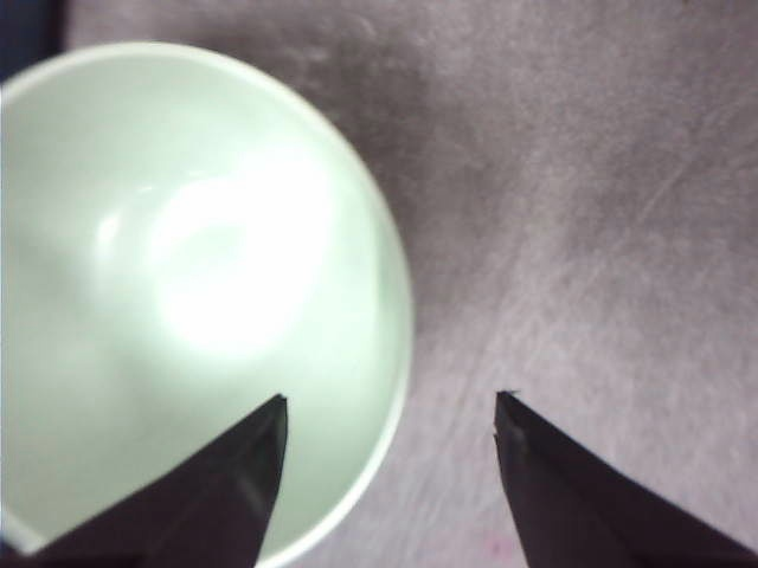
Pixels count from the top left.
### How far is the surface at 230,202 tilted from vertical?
approx. 90 deg

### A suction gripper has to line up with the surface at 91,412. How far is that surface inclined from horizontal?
approx. 67 deg

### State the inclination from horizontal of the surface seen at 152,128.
approx. 81 deg

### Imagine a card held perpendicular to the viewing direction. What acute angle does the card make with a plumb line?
approx. 79 deg

